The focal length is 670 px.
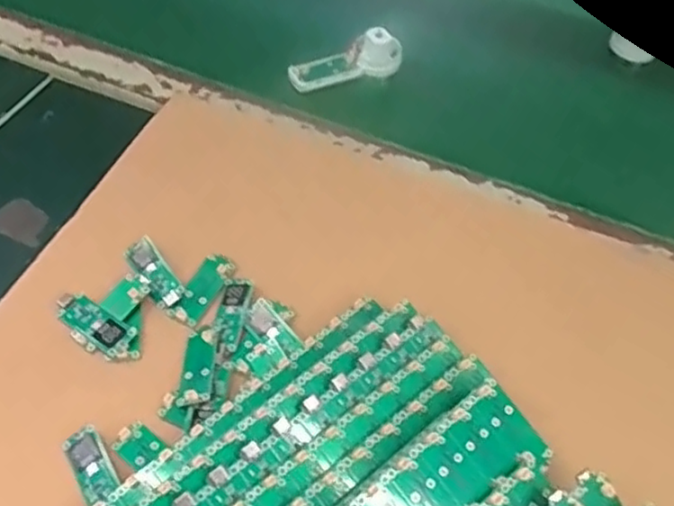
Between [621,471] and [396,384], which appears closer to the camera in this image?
[396,384]

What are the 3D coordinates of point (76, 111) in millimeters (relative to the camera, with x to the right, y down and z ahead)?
(-193, -105, 497)

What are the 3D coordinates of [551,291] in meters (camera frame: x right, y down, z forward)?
(0.136, 0.024, 0.425)

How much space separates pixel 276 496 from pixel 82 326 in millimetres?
152

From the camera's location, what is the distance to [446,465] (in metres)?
0.321

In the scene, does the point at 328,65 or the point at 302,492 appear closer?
the point at 302,492

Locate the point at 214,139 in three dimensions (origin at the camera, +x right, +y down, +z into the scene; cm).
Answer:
(-8.6, -8.0, 46.9)

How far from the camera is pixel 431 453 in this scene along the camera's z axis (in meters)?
0.321

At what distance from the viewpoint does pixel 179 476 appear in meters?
0.314

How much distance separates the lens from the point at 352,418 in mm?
339

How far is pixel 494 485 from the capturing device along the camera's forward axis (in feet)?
1.049

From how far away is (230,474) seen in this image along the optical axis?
0.318 metres

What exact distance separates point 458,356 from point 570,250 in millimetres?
124

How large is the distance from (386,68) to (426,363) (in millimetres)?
278

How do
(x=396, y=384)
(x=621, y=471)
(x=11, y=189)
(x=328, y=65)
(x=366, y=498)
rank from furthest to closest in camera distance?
(x=328, y=65)
(x=11, y=189)
(x=621, y=471)
(x=396, y=384)
(x=366, y=498)

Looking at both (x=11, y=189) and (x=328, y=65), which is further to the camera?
(x=328, y=65)

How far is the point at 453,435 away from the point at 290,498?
8.4 centimetres

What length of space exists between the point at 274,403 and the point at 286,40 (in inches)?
24.58

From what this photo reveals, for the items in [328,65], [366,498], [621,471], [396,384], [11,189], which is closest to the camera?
[366,498]

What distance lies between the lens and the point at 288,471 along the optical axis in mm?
321

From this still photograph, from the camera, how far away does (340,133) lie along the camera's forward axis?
1.619ft

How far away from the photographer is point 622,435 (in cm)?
39.6

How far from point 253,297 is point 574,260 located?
0.205 meters
